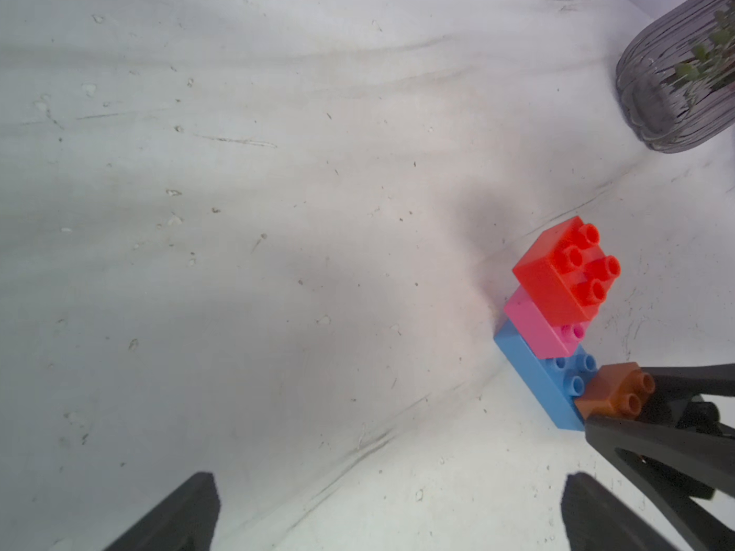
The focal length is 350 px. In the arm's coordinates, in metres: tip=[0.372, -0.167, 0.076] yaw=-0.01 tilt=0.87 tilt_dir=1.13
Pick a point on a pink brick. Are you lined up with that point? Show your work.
Pink brick: at (551, 343)
Spot straight below the gripper: (333, 465)
Gap right in the image ≈ 0.091 m
Gap up in the image ≈ 0.048 m
Image right, in the arm's axes = (cos(yaw), sin(yaw)) = (cos(-0.01), sin(-0.01)) = (1.000, -0.010)
Image up, in the arm's axes = (-sin(yaw), cos(yaw)) = (0.010, 1.000)
Move = gap right × image right + gap up × image up = 0.091 × (1.000, -0.010) + 0.048 × (0.010, 1.000) = (0.091, 0.047) m
Target = tip + move = (0.372, -0.167) + (0.091, 0.047) = (0.463, -0.120) m
Length of the move = √(0.091² + 0.047²) = 0.102 m
Lined up (within 0.02 m)? 0.102 ≥ 0.02, so no
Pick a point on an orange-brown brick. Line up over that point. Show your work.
Orange-brown brick: at (621, 386)
Spot straight below the gripper: (333, 465)
Gap right in the image ≈ 0.130 m
Gap up in the image ≈ 0.030 m
Image right, in the arm's axes = (cos(yaw), sin(yaw)) = (cos(-0.01), sin(-0.01)) = (1.000, -0.010)
Image up, in the arm's axes = (-sin(yaw), cos(yaw)) = (0.010, 1.000)
Move = gap right × image right + gap up × image up = 0.130 × (1.000, -0.010) + 0.030 × (0.010, 1.000) = (0.130, 0.029) m
Target = tip + move = (0.372, -0.167) + (0.130, 0.029) = (0.502, -0.138) m
Length of the move = √(0.130² + 0.029²) = 0.133 m
Already lined up (within 0.02 m)? 0.133 ≥ 0.02, so no
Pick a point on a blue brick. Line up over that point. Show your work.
Blue brick: at (558, 378)
Spot straight below the gripper: (333, 465)
Gap right in the image ≈ 0.112 m
Gap up in the image ≈ 0.035 m
Image right, in the arm's axes = (cos(yaw), sin(yaw)) = (cos(-0.01), sin(-0.01)) = (1.000, -0.010)
Image up, in the arm's axes = (-sin(yaw), cos(yaw)) = (0.010, 1.000)
Move = gap right × image right + gap up × image up = 0.112 × (1.000, -0.010) + 0.035 × (0.010, 1.000) = (0.112, 0.034) m
Target = tip + move = (0.372, -0.167) + (0.112, 0.034) = (0.484, -0.133) m
Length of the move = √(0.112² + 0.034²) = 0.117 m
Already lined up (within 0.02 m)? 0.117 ≥ 0.02, so no
